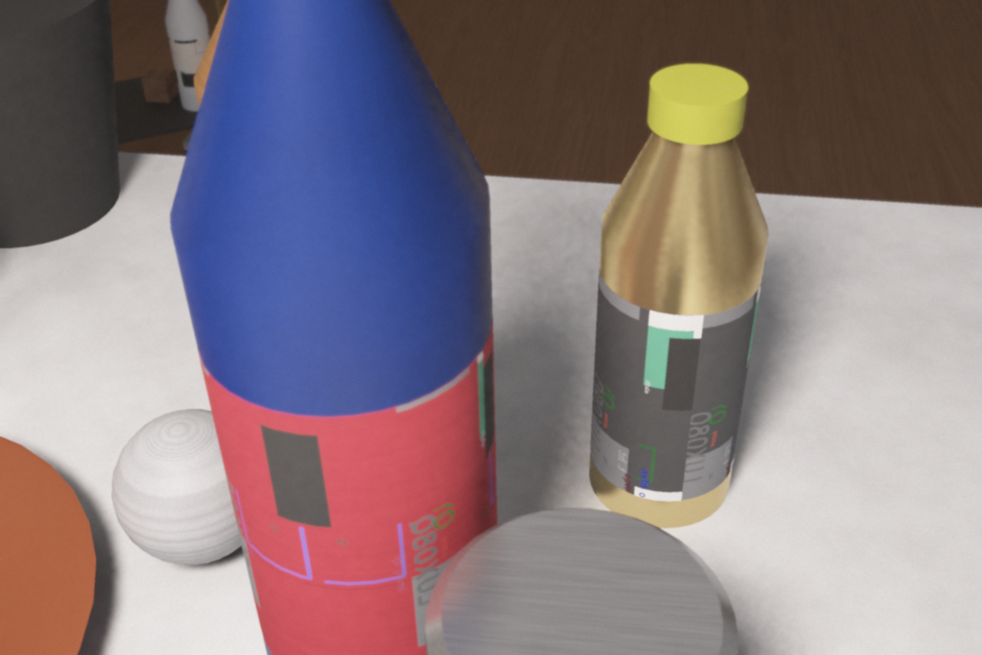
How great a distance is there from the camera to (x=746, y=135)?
2.212 metres

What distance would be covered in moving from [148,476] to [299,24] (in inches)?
8.38

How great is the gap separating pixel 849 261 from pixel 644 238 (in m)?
0.249

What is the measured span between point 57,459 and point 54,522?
58 mm

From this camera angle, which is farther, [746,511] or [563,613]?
[746,511]

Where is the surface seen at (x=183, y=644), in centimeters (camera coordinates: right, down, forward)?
(-10.7, 11.1, 39.2)

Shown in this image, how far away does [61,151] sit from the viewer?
1.872 feet

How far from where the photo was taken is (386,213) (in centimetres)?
23.9

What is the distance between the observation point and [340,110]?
9.09 inches

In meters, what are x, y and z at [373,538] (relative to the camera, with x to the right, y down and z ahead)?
(-0.030, 0.054, 0.287)

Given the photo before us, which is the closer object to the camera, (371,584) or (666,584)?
(666,584)

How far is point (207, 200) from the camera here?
24.3 cm

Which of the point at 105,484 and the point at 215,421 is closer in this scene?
the point at 215,421

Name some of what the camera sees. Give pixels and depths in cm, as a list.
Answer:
- ball (176, 490): 38.6 cm

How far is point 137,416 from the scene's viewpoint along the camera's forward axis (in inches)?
19.20

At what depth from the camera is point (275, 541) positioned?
29.5cm

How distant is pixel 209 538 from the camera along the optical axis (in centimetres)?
39.3

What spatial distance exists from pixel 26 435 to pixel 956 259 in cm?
45.2
